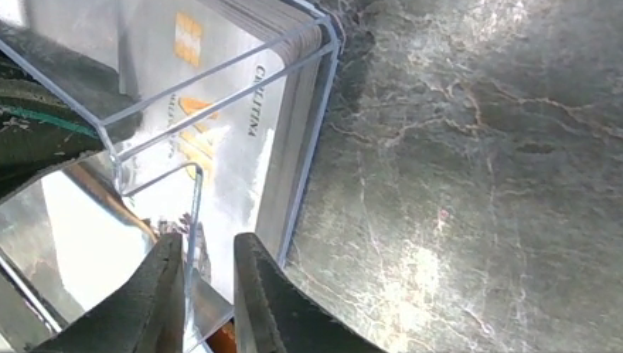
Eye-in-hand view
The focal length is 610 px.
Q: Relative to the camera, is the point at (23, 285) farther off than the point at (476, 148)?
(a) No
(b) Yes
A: b
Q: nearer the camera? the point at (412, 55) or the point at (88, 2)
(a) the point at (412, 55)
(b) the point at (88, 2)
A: a
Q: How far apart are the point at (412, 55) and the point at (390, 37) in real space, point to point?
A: 0.6 cm
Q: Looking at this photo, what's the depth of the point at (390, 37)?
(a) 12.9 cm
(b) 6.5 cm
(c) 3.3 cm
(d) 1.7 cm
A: a
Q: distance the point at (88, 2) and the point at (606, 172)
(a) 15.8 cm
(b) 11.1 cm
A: a
